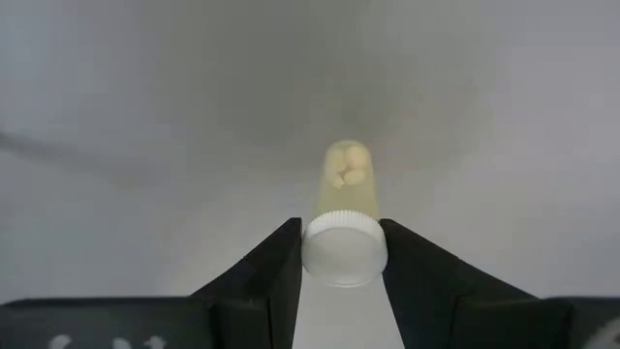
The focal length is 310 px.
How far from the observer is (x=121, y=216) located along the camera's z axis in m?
0.183

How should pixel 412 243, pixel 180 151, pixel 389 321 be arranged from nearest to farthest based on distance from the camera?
pixel 412 243
pixel 180 151
pixel 389 321

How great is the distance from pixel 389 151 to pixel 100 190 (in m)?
0.160

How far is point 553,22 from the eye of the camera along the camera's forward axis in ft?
0.428

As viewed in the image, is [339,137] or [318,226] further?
[339,137]

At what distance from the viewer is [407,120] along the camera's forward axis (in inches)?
5.99

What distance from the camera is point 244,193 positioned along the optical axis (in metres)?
0.174

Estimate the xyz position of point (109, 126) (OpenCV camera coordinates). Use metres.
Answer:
(-0.102, -0.026, 0.156)

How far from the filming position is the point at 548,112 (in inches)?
5.85

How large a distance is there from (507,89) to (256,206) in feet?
0.456

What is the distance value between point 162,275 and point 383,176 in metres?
0.156

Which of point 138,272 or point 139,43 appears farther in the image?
point 138,272

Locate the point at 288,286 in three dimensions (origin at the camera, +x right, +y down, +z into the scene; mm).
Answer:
(-6, 27, 77)

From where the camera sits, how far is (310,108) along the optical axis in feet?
0.493

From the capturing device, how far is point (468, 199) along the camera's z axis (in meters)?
0.173

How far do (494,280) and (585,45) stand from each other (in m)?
0.132

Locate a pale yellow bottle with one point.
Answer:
[345, 198]

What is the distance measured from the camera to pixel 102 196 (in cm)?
17.6
